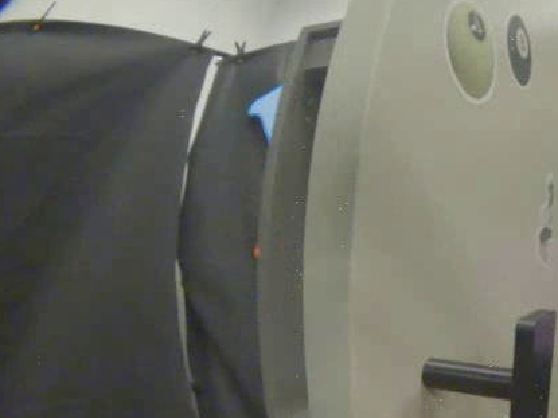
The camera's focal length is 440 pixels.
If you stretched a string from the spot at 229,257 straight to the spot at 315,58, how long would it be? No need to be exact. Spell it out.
seventy-five centimetres
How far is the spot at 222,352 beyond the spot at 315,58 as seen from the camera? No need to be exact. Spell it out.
sixty centimetres
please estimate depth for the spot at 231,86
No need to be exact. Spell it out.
one hundred thirty-eight centimetres
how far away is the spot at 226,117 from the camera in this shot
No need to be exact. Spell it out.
one hundred thirty-six centimetres
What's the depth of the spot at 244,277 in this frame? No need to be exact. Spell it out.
one hundred eighteen centimetres
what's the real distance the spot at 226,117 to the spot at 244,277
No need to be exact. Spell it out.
fifty-six centimetres
